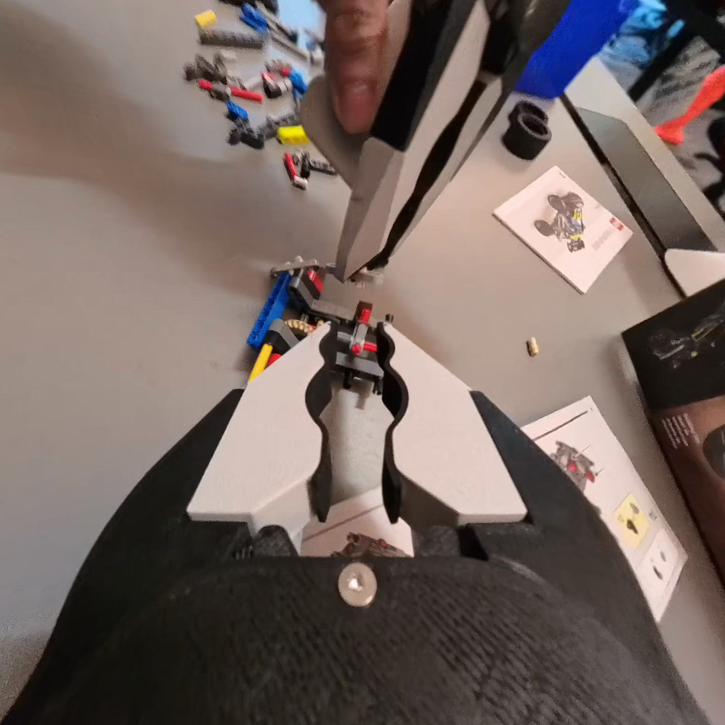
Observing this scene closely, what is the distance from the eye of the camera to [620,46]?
3157 mm

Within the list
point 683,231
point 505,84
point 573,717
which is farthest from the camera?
point 683,231

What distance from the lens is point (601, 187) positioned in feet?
1.213

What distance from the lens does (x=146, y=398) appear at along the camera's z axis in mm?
154

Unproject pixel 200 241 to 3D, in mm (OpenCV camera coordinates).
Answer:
(-98, -74, 196)

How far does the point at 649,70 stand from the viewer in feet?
5.619

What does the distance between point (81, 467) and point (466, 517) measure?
0.514 ft

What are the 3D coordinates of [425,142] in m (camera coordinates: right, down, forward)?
(0.023, -0.079, 0.117)

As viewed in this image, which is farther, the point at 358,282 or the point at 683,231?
the point at 683,231

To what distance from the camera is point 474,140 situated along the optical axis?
6.03 inches

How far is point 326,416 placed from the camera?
17.6 centimetres

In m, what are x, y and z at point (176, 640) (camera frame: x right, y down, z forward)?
(-0.025, 0.037, 0.044)

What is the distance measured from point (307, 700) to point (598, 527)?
56 millimetres

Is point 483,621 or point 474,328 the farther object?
point 474,328

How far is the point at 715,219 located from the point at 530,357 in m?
0.415

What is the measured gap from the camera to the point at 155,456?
0.146 m

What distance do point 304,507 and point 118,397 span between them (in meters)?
0.129

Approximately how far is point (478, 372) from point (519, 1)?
0.168 m

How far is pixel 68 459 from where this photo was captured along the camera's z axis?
13.7cm

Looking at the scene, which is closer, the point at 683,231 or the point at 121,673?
the point at 121,673

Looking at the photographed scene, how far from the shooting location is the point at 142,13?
0.265 metres

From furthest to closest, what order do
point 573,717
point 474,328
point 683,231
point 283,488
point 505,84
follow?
point 683,231 → point 474,328 → point 505,84 → point 283,488 → point 573,717

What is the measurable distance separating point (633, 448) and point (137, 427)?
0.976 feet
